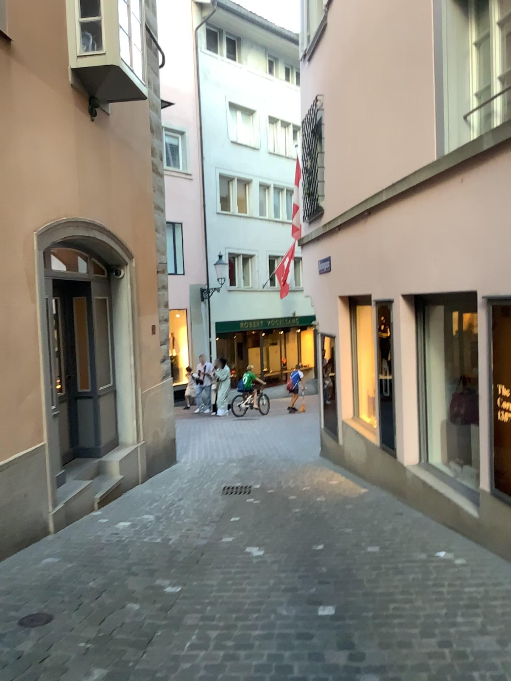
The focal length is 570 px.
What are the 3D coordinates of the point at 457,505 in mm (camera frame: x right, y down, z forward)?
(1709, 1449, 4770)

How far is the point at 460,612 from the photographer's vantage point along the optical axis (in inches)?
122

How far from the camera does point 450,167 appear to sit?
434 centimetres

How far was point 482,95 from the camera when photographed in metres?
4.30

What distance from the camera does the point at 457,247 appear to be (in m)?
4.39

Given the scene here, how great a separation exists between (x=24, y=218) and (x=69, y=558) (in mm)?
2742

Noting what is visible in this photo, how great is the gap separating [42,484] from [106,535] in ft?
2.27

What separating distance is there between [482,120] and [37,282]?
3.75 meters

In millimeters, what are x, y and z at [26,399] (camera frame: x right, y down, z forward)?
(-1857, 538, 4629)

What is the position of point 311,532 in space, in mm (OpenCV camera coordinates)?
(476, 1662, 4738)

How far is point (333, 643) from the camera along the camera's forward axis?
9.30 ft

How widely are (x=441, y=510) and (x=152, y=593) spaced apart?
2622 millimetres

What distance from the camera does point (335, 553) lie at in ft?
13.7

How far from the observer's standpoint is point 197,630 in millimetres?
3029

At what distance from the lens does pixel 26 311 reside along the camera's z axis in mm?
4609

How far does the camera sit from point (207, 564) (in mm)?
4090

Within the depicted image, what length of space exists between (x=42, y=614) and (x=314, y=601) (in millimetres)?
1573
